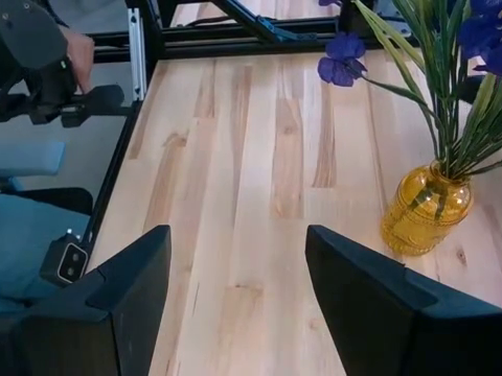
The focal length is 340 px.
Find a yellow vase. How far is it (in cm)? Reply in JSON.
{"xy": [429, 208], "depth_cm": 31.9}
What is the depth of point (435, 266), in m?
0.374
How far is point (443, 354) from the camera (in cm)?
5.2
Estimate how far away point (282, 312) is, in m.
0.377
